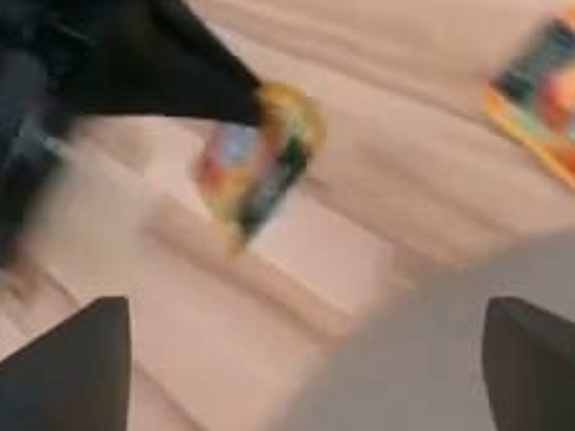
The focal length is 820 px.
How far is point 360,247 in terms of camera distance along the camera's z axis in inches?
16.54

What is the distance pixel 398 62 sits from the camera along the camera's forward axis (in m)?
0.45

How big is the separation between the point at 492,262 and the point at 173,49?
0.17 metres

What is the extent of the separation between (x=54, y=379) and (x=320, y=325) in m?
0.35

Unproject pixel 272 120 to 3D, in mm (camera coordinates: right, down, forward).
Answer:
(-6, -37, 321)

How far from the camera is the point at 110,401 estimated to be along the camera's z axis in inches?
3.58

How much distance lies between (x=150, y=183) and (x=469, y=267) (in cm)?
23.9

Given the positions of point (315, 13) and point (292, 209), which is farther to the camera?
point (315, 13)

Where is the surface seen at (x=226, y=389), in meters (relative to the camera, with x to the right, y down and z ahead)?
(-0.033, 0.093, 0.442)

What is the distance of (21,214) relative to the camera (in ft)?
2.01

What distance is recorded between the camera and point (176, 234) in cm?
50.8

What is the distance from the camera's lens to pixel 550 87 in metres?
0.38

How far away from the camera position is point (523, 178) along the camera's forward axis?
14.92 inches

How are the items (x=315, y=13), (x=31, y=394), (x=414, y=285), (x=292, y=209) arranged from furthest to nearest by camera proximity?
(x=315, y=13) → (x=292, y=209) → (x=414, y=285) → (x=31, y=394)

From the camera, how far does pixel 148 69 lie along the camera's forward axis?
0.31 m

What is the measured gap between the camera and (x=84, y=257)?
55.5cm

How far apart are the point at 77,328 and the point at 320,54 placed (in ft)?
1.34

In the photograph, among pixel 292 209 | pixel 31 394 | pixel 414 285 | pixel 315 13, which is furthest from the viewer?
pixel 315 13

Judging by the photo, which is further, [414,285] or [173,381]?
[173,381]

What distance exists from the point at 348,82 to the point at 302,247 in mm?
98

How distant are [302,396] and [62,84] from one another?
0.20 meters

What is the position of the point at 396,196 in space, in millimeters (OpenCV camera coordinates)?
(54, -10, 418)
